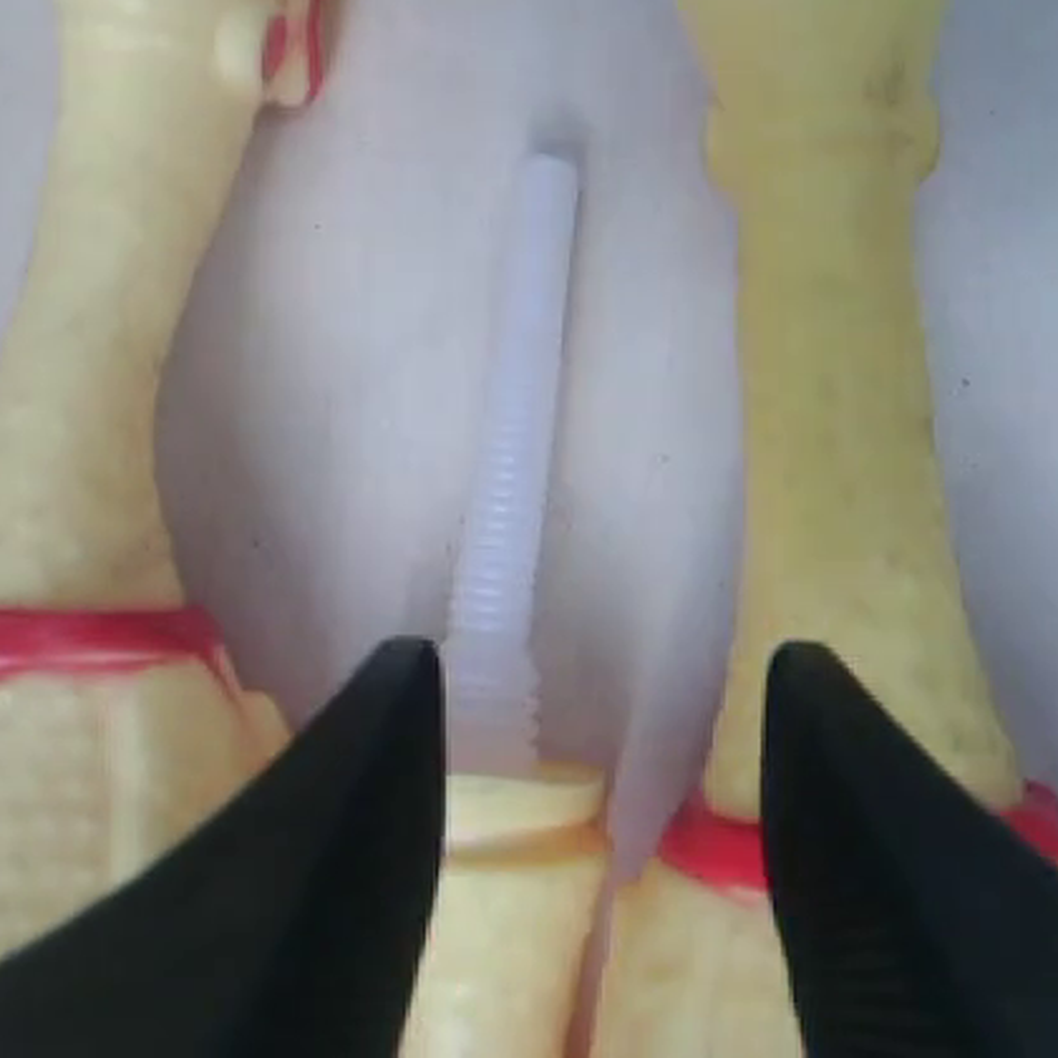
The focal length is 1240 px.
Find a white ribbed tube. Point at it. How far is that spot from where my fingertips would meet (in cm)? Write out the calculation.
Where the fingertips would meet: pixel (611, 728), depth ≈ 12.0 cm
White ribbed tube: pixel (492, 686), depth ≈ 19.7 cm
Ahead = object depth - fingertip depth = 19.7 - 12.0 = 7.7 cm
Right of the fingertips ≈ -1.8 cm
Down from the fingertips ≈ 1.4 cm
Distance = √(ahead² + right² + down²) = √(7.7² + (-1.8)² + 1.4²) = 8.0 cm
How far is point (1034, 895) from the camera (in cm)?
7.6
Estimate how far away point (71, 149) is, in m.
0.186
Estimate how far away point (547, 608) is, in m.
0.201
